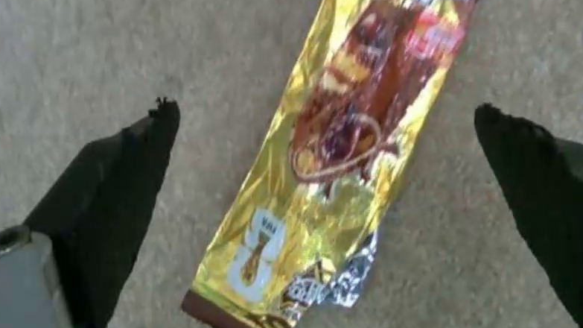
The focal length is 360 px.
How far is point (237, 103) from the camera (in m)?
0.198
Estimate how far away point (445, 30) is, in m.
0.187
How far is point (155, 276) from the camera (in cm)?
18.9
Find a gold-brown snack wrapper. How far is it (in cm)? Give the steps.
Location: (358, 101)
Opposite edges: (289, 78), (417, 136)
Size in the image = sqrt((417 - 289)^2 + (136 - 78)^2) = 141 px
Real size ≈ 6.8 cm
Distance = focal length * real size / size in the image = 360 * 6.8 / 141 = 17.4 cm
